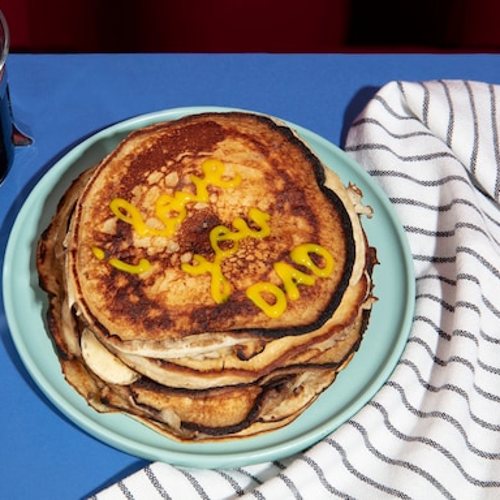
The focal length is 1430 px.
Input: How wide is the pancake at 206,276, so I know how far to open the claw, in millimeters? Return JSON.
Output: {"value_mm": 183}
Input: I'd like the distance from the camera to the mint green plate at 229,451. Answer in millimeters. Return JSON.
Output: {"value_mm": 792}
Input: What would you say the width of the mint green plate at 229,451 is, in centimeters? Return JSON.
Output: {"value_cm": 23.5}
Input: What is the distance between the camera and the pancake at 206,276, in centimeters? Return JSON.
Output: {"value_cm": 78.8}
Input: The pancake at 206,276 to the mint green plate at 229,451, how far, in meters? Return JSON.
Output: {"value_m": 0.098}
